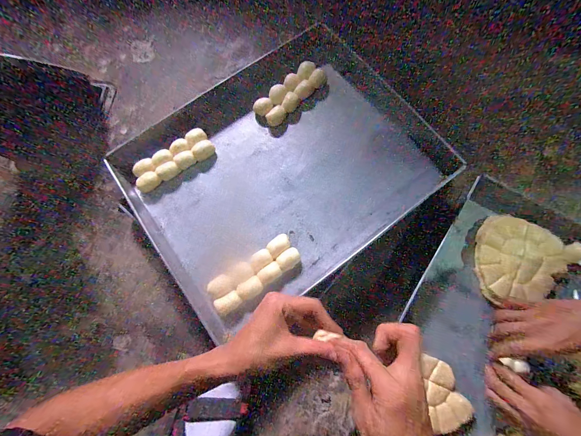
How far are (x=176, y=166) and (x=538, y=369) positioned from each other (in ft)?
2.308

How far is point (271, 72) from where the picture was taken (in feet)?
1.738

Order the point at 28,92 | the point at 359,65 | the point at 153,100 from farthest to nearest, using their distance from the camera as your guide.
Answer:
1. the point at 153,100
2. the point at 359,65
3. the point at 28,92

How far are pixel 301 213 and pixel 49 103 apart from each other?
0.477m

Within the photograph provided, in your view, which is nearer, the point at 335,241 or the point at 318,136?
the point at 335,241

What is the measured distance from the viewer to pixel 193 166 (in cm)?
51.1

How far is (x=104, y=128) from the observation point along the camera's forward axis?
57.2 centimetres

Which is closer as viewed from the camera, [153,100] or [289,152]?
[289,152]

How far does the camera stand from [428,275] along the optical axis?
20.83 inches

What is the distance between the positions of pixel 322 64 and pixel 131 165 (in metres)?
0.423

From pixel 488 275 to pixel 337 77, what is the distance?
1.558 ft

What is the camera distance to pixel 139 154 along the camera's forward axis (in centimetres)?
49.1

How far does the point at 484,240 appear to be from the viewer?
0.495 m

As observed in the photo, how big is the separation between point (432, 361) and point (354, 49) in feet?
1.946

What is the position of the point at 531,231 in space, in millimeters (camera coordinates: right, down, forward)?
(449, 25, 490)

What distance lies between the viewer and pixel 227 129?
1.751 feet

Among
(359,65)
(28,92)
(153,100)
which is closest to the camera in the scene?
(28,92)

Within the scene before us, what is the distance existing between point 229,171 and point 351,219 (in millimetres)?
253

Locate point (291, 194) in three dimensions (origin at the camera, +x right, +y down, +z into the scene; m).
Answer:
(0.001, -0.046, 0.504)

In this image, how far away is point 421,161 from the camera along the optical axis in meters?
0.482

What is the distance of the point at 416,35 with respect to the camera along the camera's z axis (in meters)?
0.474

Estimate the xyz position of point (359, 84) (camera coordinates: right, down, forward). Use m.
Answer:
(0.138, -0.266, 0.526)
